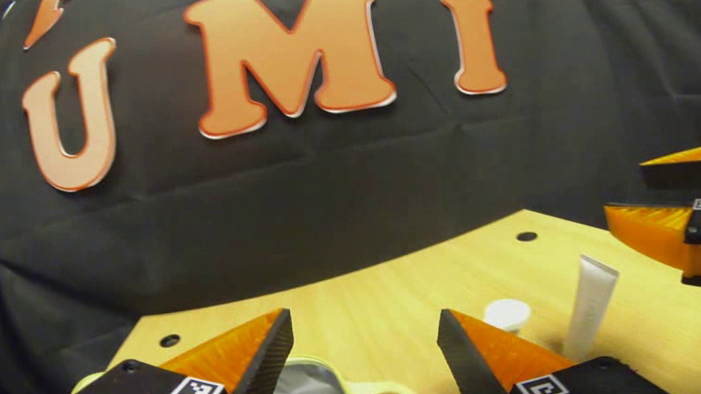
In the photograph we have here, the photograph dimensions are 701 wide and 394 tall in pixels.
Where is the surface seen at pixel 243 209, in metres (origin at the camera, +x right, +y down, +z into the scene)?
(-0.206, 0.028, 0.543)

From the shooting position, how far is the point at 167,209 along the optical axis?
1.640 feet

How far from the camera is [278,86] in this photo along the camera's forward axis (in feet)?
1.60

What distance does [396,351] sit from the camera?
1.266 ft

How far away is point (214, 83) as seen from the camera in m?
0.46

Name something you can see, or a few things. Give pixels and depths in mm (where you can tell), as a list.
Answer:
- white jar (507, 313)
- white tube (590, 306): 211 mm

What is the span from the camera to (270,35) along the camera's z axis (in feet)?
1.49

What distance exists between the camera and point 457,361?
0.10 meters

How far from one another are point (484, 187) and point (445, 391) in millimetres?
547

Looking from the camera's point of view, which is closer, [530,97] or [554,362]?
[554,362]

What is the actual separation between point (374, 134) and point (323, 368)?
46.5cm

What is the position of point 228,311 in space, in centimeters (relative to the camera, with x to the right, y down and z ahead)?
(-27.2, 28.8, 57.5)

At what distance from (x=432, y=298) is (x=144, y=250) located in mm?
586

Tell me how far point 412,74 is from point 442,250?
17.70 inches

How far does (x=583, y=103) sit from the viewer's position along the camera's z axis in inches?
28.07

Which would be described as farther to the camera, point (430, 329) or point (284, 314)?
point (430, 329)

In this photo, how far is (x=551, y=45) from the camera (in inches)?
24.29

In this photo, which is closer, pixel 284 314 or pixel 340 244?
pixel 284 314
